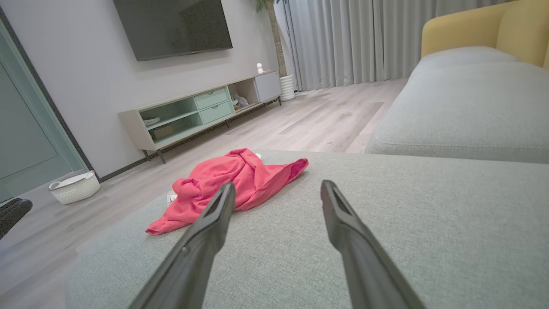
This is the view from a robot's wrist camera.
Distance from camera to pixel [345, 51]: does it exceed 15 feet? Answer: no
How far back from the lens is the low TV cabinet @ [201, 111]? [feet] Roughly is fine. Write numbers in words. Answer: seven feet
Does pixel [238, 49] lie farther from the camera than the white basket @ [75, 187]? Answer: yes
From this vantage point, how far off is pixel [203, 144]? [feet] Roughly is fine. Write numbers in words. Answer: seven feet
